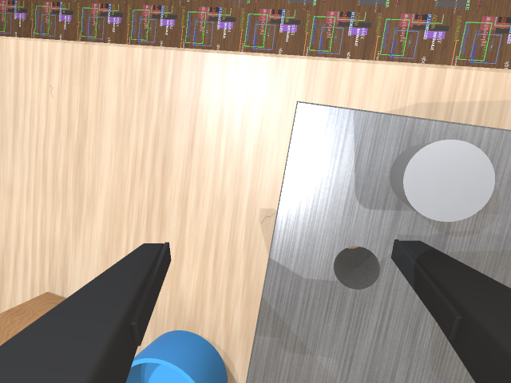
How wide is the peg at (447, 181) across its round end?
roughly 2 centimeters

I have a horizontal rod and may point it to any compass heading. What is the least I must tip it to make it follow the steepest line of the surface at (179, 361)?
roughly 89 degrees

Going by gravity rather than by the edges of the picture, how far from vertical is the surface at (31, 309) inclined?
roughly 0 degrees

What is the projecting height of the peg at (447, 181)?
roughly 2 centimeters

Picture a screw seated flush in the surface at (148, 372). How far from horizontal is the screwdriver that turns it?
roughly 90 degrees

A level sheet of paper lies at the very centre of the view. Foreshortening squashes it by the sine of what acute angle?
roughly 75 degrees

